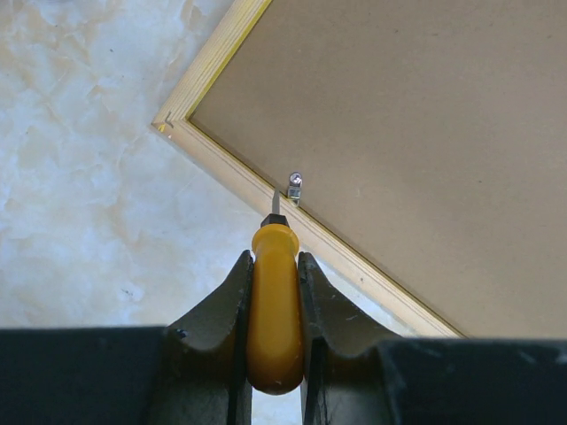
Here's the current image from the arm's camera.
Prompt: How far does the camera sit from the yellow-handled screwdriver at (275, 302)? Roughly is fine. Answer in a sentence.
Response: I'd say 4 inches.

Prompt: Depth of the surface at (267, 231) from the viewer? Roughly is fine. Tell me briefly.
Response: Approximately 6 inches.

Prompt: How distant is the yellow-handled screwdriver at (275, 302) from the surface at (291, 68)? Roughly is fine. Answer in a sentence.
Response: It comes to 7 inches.

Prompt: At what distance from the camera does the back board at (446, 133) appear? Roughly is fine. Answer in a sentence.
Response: That's 9 inches.

